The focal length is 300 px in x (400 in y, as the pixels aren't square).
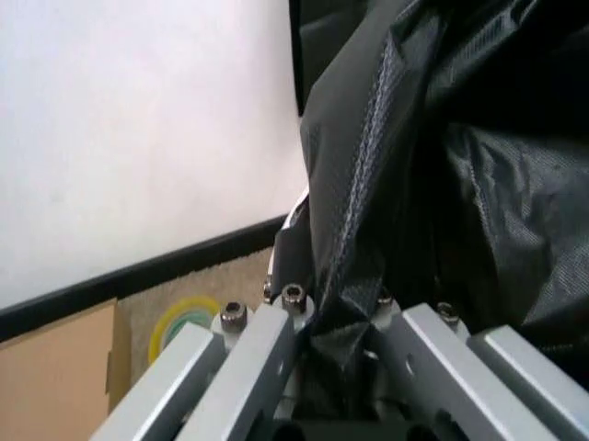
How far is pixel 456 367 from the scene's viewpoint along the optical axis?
0.216ft

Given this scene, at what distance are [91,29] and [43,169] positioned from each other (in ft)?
0.542

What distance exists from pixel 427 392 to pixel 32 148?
499mm

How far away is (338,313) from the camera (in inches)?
3.54

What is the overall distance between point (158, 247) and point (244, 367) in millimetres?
516

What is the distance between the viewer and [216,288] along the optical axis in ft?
1.844

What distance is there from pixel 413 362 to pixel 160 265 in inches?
21.49

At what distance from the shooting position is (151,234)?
1.678ft

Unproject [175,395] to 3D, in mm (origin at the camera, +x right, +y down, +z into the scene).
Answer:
(-26, 29, 66)

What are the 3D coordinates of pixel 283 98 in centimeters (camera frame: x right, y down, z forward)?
(-1.4, -14.6, 46.6)

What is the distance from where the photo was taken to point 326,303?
0.089 meters

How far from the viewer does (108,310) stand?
1.552 ft

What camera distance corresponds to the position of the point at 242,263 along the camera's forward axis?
591 mm

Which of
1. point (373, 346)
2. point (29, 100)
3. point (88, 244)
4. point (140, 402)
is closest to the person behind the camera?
point (140, 402)

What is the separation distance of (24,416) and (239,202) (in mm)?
363

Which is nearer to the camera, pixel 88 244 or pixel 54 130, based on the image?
pixel 54 130

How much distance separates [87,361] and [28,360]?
0.085 meters

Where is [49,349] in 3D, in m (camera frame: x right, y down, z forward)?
(-0.356, 0.139, 0.431)

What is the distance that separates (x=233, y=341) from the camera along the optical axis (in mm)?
88

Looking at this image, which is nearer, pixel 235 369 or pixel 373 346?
pixel 235 369

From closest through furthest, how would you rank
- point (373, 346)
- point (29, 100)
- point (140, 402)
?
point (140, 402), point (373, 346), point (29, 100)

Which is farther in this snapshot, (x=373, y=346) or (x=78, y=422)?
(x=78, y=422)

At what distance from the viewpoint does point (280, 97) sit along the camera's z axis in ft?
1.525
